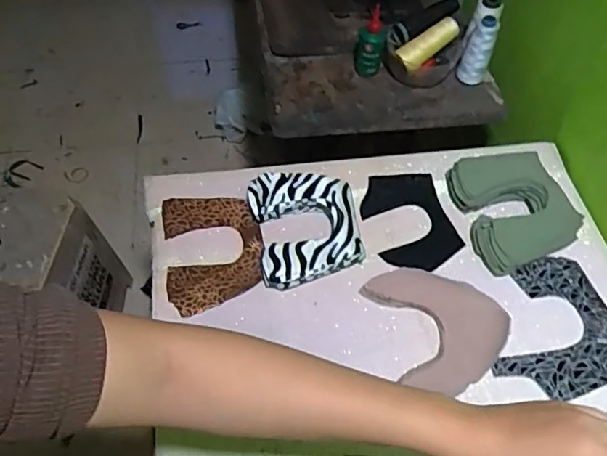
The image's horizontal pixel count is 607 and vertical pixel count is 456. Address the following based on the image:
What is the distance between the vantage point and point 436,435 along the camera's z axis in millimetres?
338

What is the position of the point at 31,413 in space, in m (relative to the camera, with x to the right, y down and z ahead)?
(-0.143, 0.098, 0.285)

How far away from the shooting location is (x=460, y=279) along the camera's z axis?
27.24 inches

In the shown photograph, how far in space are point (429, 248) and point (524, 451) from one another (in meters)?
0.421

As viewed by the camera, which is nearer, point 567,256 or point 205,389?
point 205,389

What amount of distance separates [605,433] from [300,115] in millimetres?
633

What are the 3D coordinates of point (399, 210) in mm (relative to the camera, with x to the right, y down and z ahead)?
(134, -25, 757)

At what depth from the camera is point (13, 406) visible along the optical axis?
27.6 centimetres

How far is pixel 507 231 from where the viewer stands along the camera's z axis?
0.700m

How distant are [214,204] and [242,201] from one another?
3.8cm

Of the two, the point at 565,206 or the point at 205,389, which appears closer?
the point at 205,389

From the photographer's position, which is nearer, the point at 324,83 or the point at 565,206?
the point at 565,206

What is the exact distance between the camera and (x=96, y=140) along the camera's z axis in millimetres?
1712

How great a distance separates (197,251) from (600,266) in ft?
1.699

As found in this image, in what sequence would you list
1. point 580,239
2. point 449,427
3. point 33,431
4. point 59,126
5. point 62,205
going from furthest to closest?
point 59,126 → point 62,205 → point 580,239 → point 449,427 → point 33,431

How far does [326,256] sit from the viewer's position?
67.6cm

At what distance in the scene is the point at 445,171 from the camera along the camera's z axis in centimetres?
79.4

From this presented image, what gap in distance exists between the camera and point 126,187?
5.507ft

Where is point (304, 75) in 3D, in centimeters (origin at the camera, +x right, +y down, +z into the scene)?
(0.2, -25.4, 90.3)

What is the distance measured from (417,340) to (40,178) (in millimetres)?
1396

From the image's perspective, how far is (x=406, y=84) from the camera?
891 mm

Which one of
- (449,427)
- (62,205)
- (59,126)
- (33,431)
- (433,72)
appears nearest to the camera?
(33,431)

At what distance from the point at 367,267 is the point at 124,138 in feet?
4.178
